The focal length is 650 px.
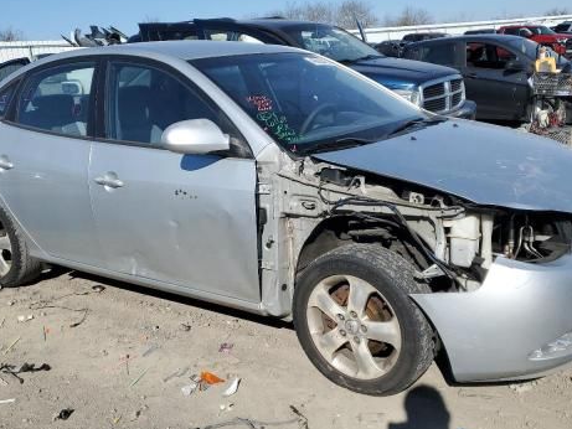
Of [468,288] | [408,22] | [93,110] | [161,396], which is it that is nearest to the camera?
[468,288]

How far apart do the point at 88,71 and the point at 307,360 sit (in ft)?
7.58

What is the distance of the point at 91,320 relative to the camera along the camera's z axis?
4.53 metres

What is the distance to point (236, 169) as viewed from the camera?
11.4ft

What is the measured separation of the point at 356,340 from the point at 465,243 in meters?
0.75

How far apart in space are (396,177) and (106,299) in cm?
269

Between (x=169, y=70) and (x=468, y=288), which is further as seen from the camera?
(x=169, y=70)

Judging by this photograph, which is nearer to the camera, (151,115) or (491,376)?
(491,376)

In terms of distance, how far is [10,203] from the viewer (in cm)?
469

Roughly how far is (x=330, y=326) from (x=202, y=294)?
823 millimetres

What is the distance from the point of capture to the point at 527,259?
10.2 feet

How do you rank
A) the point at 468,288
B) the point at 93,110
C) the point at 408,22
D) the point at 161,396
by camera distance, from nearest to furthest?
the point at 468,288, the point at 161,396, the point at 93,110, the point at 408,22

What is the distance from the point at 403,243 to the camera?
11.0 ft

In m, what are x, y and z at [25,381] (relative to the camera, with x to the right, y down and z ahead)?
(-1.50, 0.96, 3.79)

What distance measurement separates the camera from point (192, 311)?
4519 millimetres

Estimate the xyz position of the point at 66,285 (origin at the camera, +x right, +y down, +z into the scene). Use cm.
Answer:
(-173, 56, 519)

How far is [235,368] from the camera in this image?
148 inches

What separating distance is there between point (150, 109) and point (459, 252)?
2.03 metres

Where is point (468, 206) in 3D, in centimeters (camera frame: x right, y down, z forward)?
(83, -4, 295)

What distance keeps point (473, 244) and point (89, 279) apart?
337 cm

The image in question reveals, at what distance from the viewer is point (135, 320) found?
4.46 metres

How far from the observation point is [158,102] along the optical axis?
155 inches
